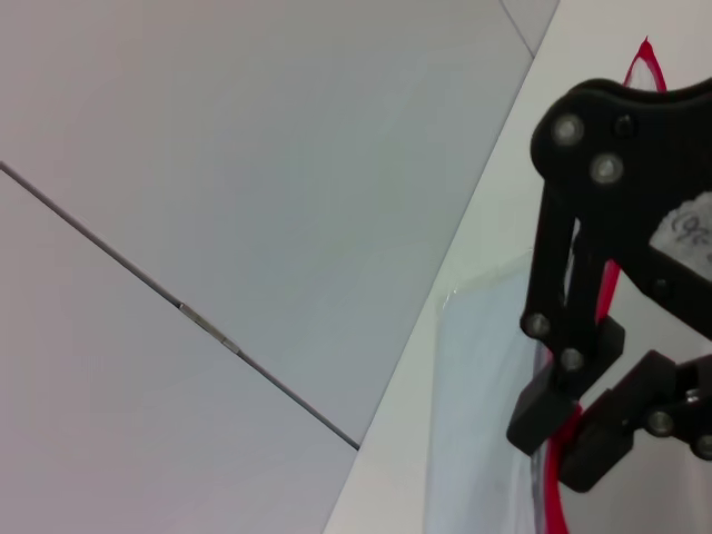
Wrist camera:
Would pixel (654,473) be more than 600 mm from the camera in this shot? (Y/N)
Answer: N
What's the z-distance of pixel (333,36) from the camera, in millimetres? Tell me briefly.
Answer: Maybe 441 mm.
What depth does the camera see pixel (312,154) at, in millimetres? Answer in a sentence.
Answer: It's 426 mm away.
What's the distance from my viewpoint to pixel (101,515), in millimetres? Tell me briefly.
Answer: 330 mm, roughly.
What's the distance from my viewpoint to pixel (436,129), in millimetres? Answer in a sentence.
Answer: I'd estimate 512 mm.
What's the camera depth reading for pixel (344,295), in millimetres? Answer in a sentence.
Answer: The depth is 442 mm.
Find the distance between pixel (371,314) and the camera. (Unit: millimetres) Tell me briefly.
Answer: Close to 457 mm.
